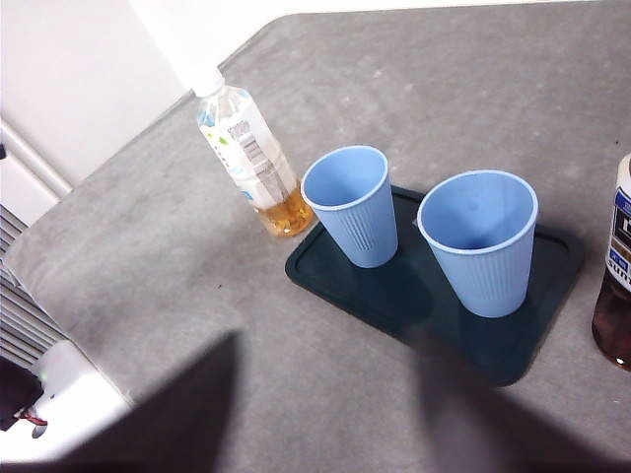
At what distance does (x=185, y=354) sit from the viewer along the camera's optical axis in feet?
1.593

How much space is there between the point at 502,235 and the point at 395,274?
0.114 m

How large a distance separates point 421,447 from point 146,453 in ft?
1.043

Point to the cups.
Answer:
[353,202]

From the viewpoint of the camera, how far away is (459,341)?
0.382 m

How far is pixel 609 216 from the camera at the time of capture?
41.3 cm

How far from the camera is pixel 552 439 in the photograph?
7.0cm

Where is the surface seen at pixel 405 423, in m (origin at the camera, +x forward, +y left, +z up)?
(0.358, -0.066, -0.152)

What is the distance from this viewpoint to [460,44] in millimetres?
680

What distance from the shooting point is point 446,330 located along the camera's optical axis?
392 millimetres

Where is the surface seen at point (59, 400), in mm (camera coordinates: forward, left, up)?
(512, 303, -191)

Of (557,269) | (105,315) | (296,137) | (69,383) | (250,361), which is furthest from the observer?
(296,137)

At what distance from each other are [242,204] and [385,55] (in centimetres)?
35.5

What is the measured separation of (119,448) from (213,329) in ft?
1.442

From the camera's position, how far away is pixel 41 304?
0.640 metres

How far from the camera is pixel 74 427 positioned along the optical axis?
479mm

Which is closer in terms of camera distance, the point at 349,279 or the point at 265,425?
the point at 265,425
